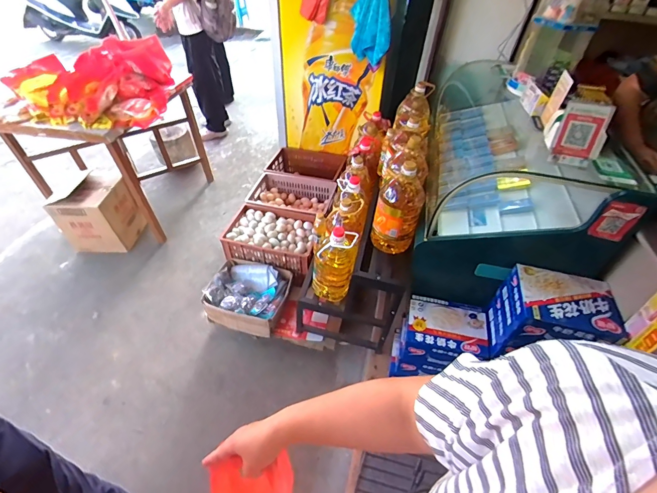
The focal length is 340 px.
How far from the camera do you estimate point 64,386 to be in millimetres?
1475

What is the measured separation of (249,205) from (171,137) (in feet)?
3.750

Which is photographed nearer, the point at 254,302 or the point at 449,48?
the point at 254,302

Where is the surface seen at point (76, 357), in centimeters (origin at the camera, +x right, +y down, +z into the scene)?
(-115.4, 50.7, 157.4)

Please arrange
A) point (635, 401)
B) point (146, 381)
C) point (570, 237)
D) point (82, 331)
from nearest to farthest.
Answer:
point (635, 401) → point (570, 237) → point (146, 381) → point (82, 331)

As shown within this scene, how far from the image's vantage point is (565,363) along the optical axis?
0.752ft

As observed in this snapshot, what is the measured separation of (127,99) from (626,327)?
221.7 centimetres

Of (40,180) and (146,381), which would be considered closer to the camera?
(146,381)

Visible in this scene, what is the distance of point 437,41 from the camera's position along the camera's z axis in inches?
68.34

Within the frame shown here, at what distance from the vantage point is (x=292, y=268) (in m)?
1.669

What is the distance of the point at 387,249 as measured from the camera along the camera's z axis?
1.294 meters

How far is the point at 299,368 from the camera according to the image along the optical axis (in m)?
1.576

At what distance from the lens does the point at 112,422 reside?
1.381 m

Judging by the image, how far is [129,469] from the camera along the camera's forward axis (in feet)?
4.116

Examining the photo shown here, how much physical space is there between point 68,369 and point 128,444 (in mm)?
491

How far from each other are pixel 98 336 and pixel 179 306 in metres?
0.383

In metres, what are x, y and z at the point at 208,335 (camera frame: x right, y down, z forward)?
(-0.581, 0.428, 1.662)

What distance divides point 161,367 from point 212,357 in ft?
0.725

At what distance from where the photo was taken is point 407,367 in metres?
1.311

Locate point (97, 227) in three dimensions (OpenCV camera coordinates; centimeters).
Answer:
(-128.6, -10.7, 191.9)

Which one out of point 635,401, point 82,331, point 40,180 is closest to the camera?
point 635,401

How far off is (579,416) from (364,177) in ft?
4.618

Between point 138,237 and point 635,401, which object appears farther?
point 138,237
